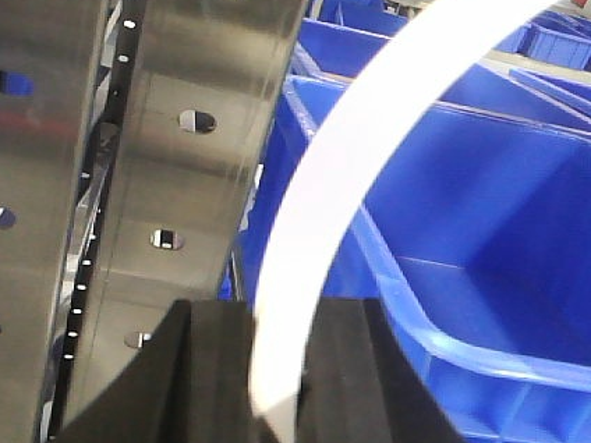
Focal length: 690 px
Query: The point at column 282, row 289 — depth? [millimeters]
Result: ~102 mm
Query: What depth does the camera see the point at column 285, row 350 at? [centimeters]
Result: ~9.9 cm
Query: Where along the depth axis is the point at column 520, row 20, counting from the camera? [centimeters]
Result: ~9.4 cm
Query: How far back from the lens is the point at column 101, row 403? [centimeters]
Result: ~8.8 cm
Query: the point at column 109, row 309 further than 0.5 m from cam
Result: no
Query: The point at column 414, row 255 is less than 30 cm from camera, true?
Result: no
